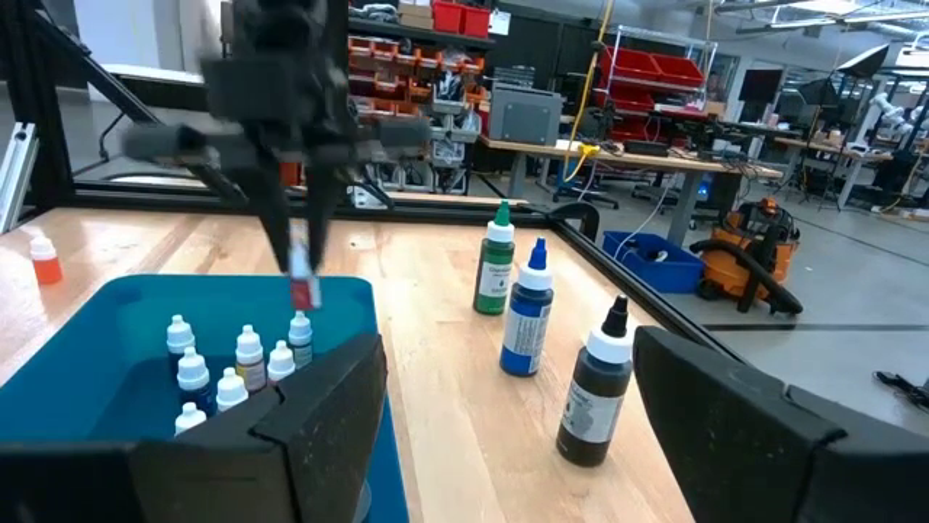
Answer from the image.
If I poke the right side of the blue food coloring bottle seen at (533, 295), as seen in the image, does it move closer to the white ribbed cap seen at (192, 363)?
Answer: Yes.
Which of the white ribbed cap seen at (192, 363) or the blue food coloring bottle seen at (533, 295) does not have the other one to its left, from the camera's view?
Answer: The white ribbed cap.
